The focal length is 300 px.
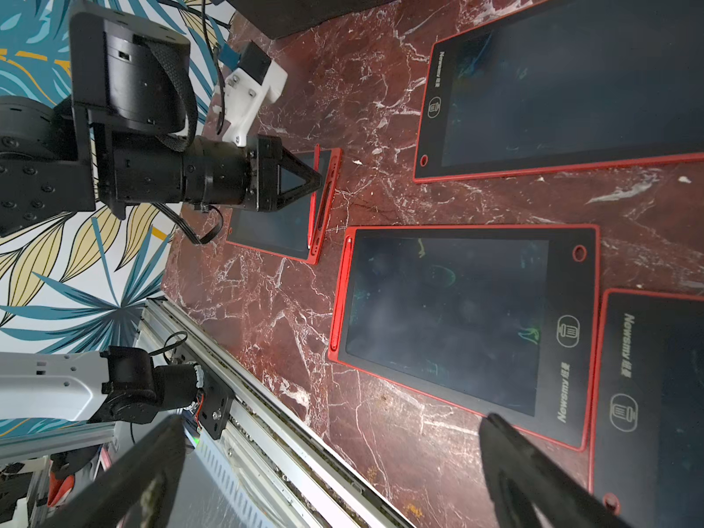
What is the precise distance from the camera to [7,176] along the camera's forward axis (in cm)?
16.7

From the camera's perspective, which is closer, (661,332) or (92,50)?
(92,50)

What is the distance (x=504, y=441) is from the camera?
0.283 feet

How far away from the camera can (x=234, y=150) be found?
10.55 inches

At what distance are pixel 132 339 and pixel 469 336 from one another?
754mm

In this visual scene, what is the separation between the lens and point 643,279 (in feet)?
0.681

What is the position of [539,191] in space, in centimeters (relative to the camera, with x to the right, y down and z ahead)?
(14.8, -5.4, 24.9)

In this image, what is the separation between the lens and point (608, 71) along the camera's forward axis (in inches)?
9.12

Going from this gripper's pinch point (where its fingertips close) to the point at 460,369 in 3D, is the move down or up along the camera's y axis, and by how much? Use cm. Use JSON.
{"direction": "down", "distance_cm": 3.3}

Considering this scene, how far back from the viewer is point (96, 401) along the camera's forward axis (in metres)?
0.335

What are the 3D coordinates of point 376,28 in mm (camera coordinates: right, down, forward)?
(30, -280, 377)

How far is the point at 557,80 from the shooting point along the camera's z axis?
0.820 feet

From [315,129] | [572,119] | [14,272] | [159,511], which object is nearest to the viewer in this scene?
[159,511]

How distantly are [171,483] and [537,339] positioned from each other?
23.9 cm

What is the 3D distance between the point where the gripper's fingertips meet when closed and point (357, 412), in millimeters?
233

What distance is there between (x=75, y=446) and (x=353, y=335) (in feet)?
2.400

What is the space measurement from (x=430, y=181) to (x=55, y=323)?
29.09 inches

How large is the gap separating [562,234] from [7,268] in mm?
803

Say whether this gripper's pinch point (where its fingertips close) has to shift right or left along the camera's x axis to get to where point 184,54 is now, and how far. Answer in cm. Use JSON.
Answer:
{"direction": "left", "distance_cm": 10.9}

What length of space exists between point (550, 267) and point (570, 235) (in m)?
0.025

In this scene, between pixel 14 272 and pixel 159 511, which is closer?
pixel 159 511

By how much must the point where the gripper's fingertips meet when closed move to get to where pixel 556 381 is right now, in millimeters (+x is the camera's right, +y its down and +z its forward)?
(149, 27, 125)

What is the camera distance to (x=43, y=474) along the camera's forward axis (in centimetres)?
80.3

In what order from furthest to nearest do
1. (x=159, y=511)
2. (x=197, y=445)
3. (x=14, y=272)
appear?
(x=14, y=272)
(x=197, y=445)
(x=159, y=511)

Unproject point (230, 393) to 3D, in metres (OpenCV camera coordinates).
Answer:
(-0.180, 0.177, 0.425)

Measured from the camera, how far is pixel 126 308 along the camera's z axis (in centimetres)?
64.5
